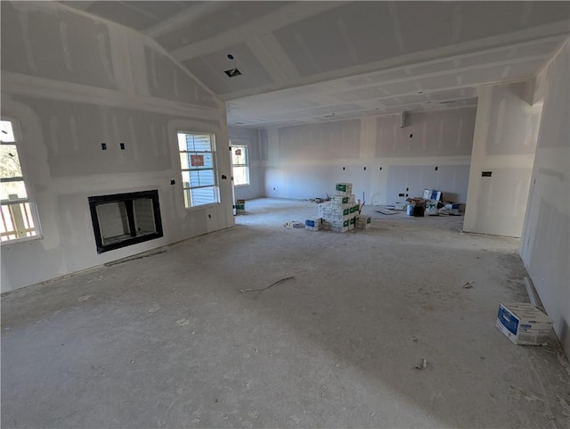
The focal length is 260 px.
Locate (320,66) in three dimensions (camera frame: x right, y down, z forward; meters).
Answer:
(0.53, -2.22, 3.94)

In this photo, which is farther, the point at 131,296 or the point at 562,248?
the point at 131,296

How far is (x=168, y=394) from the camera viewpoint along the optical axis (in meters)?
1.74

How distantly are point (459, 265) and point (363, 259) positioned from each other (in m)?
1.29

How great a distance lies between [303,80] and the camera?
4.35 metres

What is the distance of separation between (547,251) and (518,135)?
2947mm

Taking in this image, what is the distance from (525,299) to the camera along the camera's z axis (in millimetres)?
2805

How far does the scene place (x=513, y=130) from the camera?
4617 millimetres

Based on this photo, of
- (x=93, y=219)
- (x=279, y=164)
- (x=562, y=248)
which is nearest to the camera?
(x=562, y=248)

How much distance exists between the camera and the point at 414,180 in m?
8.02

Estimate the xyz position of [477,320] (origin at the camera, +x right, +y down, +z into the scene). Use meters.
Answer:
(1.80, 0.99, 2.45)

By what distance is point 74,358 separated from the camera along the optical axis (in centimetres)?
208

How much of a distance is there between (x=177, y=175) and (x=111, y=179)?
111 centimetres

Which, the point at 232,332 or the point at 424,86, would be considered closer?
the point at 232,332

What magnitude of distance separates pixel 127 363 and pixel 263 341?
1.05 meters

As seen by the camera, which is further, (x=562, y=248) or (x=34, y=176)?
(x=34, y=176)

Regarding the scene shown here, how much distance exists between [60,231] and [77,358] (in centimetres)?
217

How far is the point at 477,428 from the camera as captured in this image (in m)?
1.47

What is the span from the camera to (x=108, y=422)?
1.56 metres

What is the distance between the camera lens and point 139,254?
439 centimetres

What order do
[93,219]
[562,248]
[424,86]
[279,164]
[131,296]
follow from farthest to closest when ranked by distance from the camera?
[279,164]
[424,86]
[93,219]
[131,296]
[562,248]

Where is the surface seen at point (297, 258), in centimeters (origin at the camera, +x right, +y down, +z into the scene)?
(19, 68, 409)

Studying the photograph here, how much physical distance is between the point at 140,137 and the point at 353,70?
3489mm
